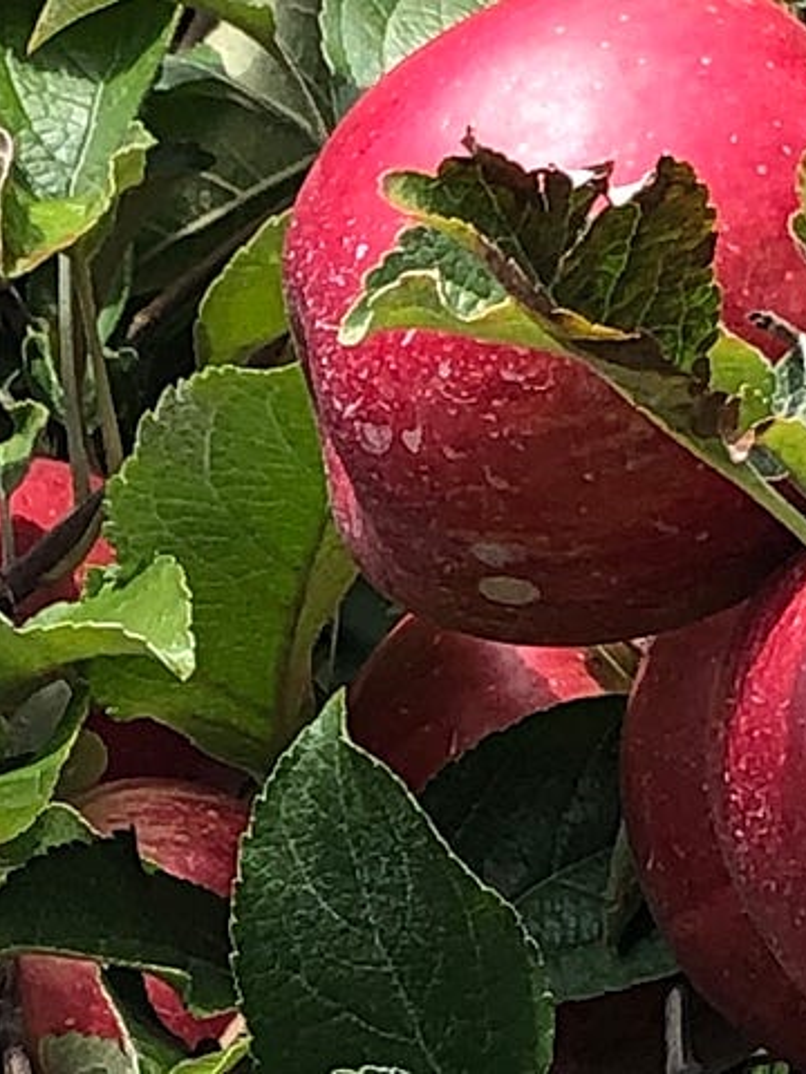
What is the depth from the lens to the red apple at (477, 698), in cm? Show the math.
Edges: (374, 753), (587, 649)
True size across the view ~ 5.9 cm
Size in the image = sqrt((587 - 374)**2 + (753 - 649)**2) = 237 px
Focal length ~ 3390 px
Depth = focal length * true size / size in the image = 3390 * 5.9 / 237 = 84.4 cm
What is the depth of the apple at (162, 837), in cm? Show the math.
Edges: (121, 780), (121, 1047)
True size across the view ~ 6.5 cm
Size in the image = 1047 - 780 = 267 px
Depth = focal length * true size / size in the image = 3390 * 6.5 / 267 = 82.5 cm
